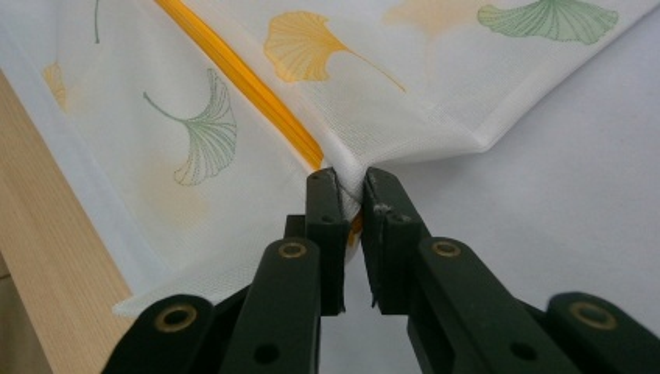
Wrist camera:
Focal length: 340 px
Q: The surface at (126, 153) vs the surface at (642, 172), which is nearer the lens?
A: The surface at (642, 172)
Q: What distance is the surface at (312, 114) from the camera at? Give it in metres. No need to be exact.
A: 0.13 metres
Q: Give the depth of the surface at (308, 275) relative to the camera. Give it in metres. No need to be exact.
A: 0.06 metres
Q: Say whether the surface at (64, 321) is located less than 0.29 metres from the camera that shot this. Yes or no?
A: Yes
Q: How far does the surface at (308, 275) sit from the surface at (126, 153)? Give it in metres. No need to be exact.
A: 0.18 metres
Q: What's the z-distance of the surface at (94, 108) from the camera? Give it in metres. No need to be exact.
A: 0.21 metres
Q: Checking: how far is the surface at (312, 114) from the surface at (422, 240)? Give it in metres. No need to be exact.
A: 0.07 metres
